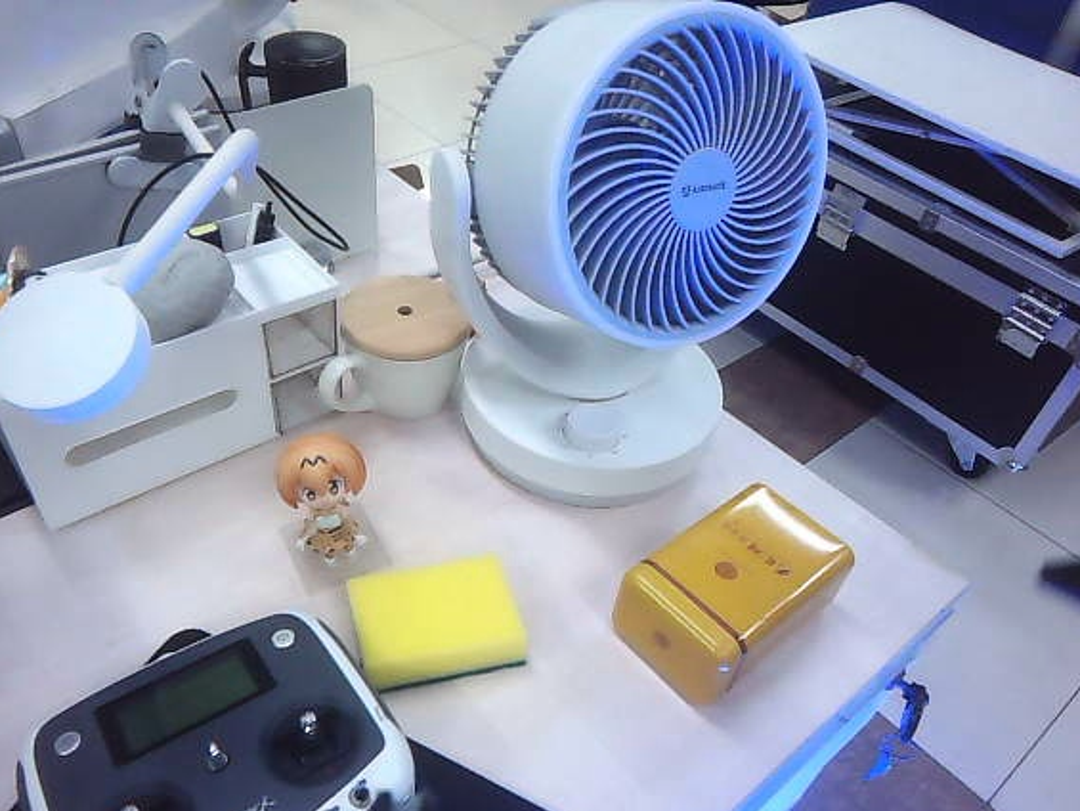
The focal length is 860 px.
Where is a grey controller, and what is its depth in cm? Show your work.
Pixel: (215, 775)
Endpoints: (20, 766), (413, 766)
Size in pixels = 413 - 20 = 393 px
Real size ≈ 19.8 cm
Depth = focal length * real size / size in pixels = 860 * 19.8 / 393 = 43.3 cm
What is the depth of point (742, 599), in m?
0.524
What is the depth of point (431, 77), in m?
2.910
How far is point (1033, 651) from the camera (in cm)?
155.5
